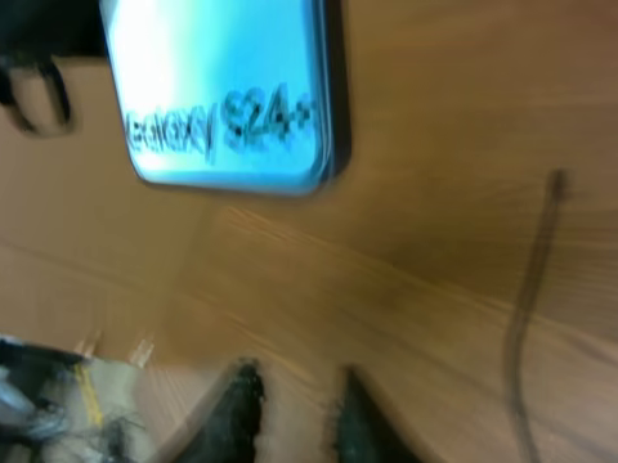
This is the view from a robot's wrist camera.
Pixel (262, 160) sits 0.077m from the camera.
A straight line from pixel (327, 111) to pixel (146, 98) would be 0.056m long.
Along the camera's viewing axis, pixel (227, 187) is 0.088m out.
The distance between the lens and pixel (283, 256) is 0.648m.
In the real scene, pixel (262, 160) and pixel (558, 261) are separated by 0.369m, point to point.
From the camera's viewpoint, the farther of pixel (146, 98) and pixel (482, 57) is pixel (482, 57).
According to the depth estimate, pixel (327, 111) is 0.066m from the camera.
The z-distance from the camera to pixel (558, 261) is 0.365m.
